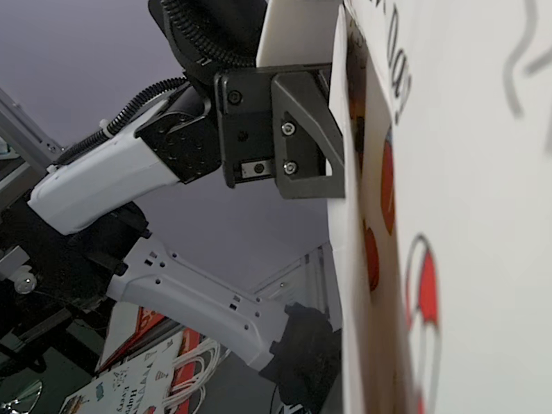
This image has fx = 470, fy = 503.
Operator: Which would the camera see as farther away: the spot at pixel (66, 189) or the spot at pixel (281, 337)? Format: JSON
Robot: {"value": "spot at pixel (281, 337)"}
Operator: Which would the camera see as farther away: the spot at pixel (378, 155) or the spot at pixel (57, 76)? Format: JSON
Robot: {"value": "spot at pixel (57, 76)"}
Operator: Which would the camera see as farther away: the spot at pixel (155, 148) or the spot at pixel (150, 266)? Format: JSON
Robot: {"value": "spot at pixel (150, 266)"}
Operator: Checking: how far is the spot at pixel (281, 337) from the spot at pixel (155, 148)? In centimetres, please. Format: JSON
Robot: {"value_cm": 30}
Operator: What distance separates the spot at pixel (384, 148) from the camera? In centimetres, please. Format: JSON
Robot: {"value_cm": 10}
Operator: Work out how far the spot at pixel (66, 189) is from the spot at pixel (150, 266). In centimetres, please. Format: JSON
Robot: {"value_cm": 13}
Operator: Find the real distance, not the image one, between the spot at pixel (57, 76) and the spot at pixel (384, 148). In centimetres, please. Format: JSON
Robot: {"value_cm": 78}
